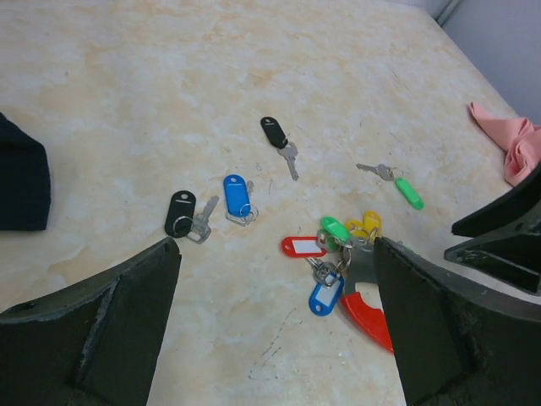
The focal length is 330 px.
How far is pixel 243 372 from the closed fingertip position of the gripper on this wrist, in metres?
0.147

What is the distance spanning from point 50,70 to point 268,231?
270 millimetres

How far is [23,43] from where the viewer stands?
0.331 m

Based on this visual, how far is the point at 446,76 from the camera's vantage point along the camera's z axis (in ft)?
2.075

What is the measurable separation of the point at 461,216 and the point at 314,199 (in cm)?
21.7

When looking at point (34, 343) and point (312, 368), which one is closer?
point (34, 343)

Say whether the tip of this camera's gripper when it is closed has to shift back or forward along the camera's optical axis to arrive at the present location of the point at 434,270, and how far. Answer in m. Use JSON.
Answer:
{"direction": "back", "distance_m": 0.046}

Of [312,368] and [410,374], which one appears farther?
[312,368]

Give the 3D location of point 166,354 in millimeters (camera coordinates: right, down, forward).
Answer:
(-78, 109, 235)

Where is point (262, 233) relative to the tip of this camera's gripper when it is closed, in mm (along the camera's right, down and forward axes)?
(-13, 9, 165)

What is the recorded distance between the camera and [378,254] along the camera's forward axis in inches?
5.66

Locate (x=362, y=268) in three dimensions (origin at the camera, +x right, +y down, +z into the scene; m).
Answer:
(0.082, 0.061, 0.311)

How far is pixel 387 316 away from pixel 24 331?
4.61 inches

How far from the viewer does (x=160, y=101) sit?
354 millimetres

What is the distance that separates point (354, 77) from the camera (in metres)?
0.514

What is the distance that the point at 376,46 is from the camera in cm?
59.4

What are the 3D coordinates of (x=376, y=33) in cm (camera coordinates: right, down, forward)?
(19.4, -32.4, 62.4)

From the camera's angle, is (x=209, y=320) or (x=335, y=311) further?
(x=335, y=311)

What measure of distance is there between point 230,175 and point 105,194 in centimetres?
11.5

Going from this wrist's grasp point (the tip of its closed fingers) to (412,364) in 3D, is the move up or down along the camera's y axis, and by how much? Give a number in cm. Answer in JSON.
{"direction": "down", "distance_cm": 3.4}

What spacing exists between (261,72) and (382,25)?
0.361 metres

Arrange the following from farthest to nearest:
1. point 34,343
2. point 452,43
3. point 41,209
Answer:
point 452,43, point 41,209, point 34,343

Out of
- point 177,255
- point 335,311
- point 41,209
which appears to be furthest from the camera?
point 335,311

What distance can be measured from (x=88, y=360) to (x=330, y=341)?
238 millimetres

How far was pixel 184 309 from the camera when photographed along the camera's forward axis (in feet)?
0.838

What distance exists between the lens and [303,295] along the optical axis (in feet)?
0.970

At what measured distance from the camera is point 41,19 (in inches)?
14.03
